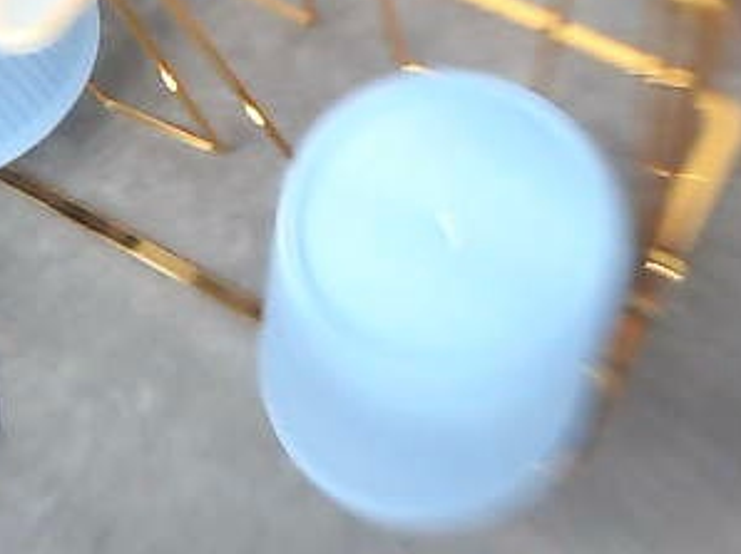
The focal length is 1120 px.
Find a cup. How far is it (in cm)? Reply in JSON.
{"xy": [456, 242], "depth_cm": 18.2}
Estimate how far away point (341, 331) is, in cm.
17.8
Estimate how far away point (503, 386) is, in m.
0.178
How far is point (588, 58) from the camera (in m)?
0.358
